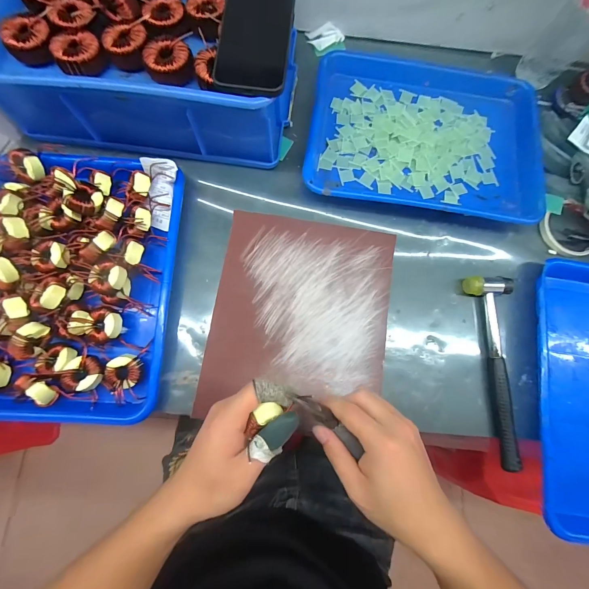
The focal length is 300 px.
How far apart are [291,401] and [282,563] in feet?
0.734

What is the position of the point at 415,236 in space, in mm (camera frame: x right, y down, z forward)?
(169, -81, 414)

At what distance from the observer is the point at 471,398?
15.15 inches

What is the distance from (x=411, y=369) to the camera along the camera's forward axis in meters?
0.391

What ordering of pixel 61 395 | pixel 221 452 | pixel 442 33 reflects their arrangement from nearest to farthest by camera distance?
pixel 221 452
pixel 61 395
pixel 442 33

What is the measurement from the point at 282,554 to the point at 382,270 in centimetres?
36.9

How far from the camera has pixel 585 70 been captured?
462 millimetres

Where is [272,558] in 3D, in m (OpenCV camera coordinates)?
(-0.026, 0.308, 0.346)

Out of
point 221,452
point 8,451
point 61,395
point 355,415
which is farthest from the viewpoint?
point 8,451

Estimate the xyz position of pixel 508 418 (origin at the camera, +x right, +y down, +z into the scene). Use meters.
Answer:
(0.264, 0.152, 0.367)

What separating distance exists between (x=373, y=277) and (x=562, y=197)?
315mm

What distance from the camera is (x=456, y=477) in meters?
0.660

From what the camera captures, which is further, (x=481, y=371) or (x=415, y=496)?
(x=481, y=371)

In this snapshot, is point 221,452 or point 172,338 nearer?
point 221,452

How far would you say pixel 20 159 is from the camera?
0.373 meters

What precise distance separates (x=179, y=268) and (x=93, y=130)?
0.225 m

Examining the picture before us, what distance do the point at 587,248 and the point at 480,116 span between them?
0.252 m

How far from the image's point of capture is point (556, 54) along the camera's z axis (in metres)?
0.436

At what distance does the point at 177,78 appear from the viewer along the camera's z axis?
33.6 centimetres

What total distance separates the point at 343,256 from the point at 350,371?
15.4 cm

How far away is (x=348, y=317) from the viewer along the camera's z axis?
400 mm

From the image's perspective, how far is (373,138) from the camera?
44.1cm

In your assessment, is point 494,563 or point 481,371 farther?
point 481,371
